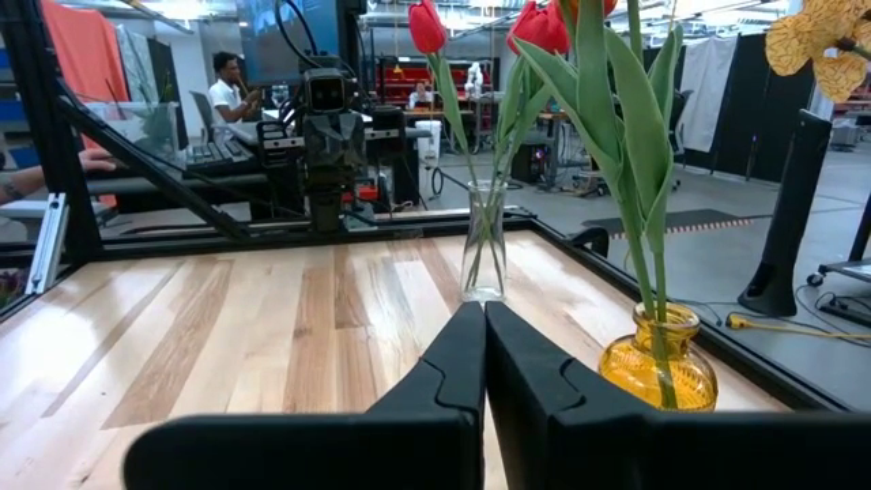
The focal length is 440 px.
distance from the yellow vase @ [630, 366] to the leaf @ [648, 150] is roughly 121 mm
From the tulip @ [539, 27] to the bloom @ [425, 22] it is 116 mm.
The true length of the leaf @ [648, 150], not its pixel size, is 74 mm.
